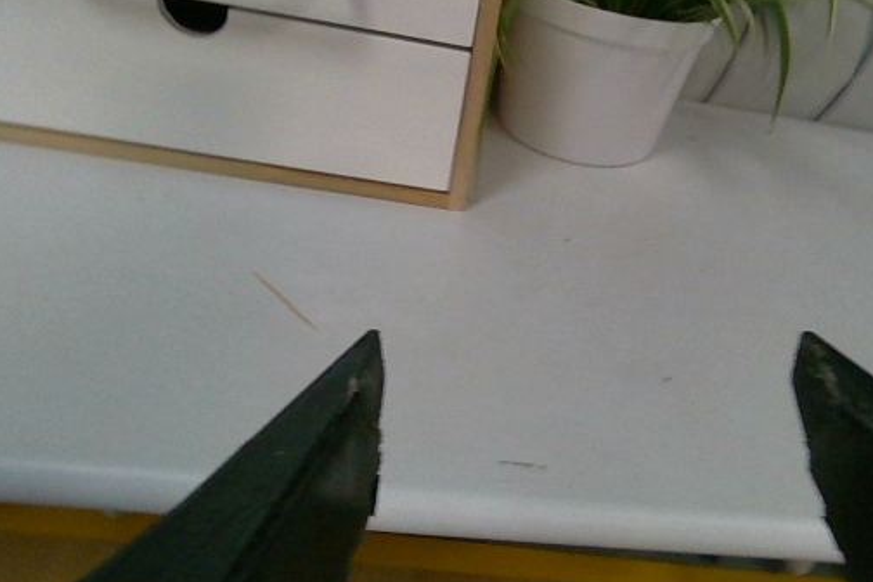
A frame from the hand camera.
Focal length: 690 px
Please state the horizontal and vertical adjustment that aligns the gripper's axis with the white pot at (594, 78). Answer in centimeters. right: 4.4 cm, then down: 10.8 cm
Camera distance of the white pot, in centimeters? 49.5 cm
